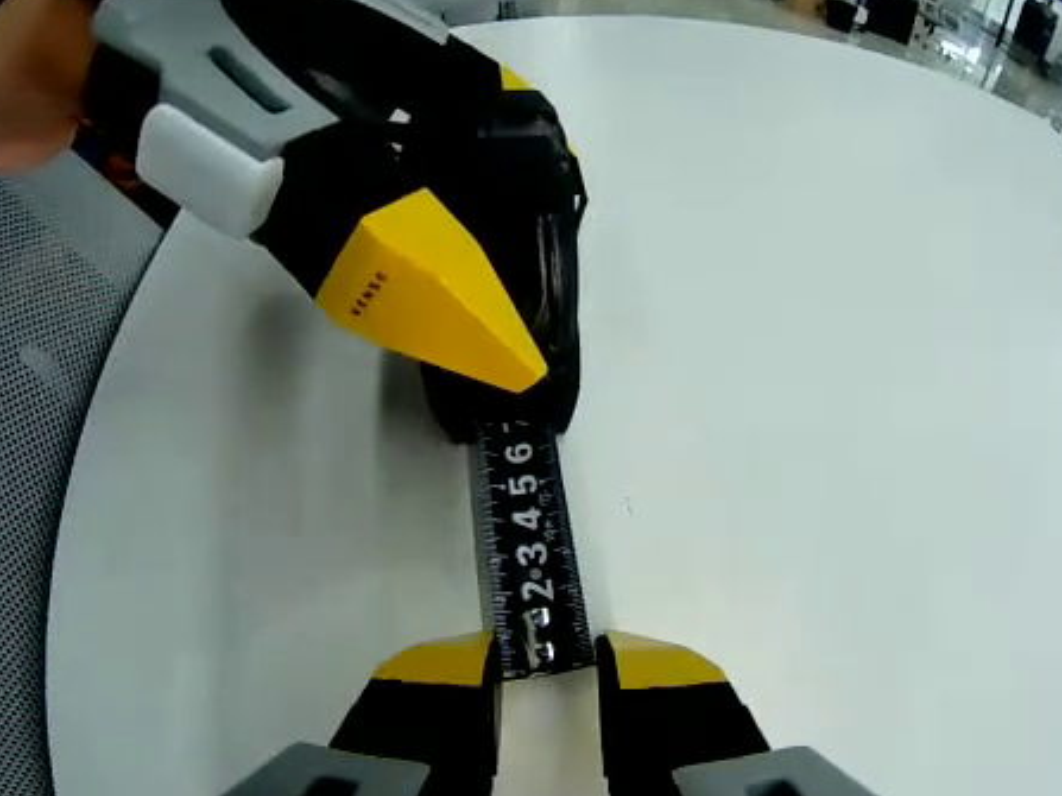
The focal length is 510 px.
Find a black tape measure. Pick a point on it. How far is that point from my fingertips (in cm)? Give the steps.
Where the fingertips would meet: pixel (550, 629), depth: about 12.5 cm
Black tape measure: pixel (528, 564), depth: about 12.0 cm
Ahead = object depth - fingertip depth = 12.0 - 12.5 = -0.5 cm
Right of the fingertips: about -0.6 cm
Down from the fingertips: about -2.1 cm
Distance = sqrt(ahead^2 + right^2 + down^2) = sqrt((-0.5)^2 + (-0.6)^2 + (-2.1)^2) = 2.2 cm
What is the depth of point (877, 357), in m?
0.17
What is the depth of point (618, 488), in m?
0.15
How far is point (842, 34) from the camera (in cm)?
260.7
